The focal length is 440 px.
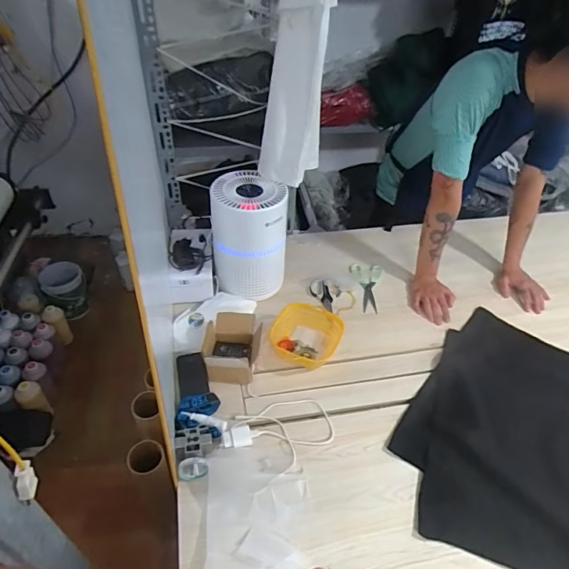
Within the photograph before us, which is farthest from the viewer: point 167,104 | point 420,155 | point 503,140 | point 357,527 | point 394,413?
point 420,155

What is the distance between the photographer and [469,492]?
2.974 feet

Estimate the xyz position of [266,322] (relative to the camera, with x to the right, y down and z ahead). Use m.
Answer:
(-0.050, 0.103, 1.183)

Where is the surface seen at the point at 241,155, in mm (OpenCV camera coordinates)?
(-121, -360, 1220)

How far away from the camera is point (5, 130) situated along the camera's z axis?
1810mm

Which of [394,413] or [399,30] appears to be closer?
[394,413]

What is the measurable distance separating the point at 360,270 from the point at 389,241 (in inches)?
7.42

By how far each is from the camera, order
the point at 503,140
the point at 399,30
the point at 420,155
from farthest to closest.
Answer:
the point at 399,30 → the point at 420,155 → the point at 503,140

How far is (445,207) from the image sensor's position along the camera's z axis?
1.187 m

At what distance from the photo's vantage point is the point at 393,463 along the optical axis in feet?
2.993

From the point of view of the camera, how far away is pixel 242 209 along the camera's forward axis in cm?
103.8

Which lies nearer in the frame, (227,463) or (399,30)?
(227,463)

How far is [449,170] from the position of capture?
1.165 meters

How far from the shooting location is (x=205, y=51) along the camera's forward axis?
1.346 metres

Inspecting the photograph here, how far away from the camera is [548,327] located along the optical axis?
4.059 feet

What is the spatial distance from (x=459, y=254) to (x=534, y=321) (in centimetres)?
29.7

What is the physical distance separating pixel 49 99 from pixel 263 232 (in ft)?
4.663

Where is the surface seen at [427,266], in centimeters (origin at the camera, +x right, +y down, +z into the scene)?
(42.7, -5.5, 129.8)

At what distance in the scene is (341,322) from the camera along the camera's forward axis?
3.719 feet

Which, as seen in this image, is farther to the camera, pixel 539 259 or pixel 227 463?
pixel 539 259

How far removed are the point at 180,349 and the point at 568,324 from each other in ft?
3.554

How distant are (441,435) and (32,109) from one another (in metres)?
2.062

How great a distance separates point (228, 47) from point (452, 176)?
0.756 m
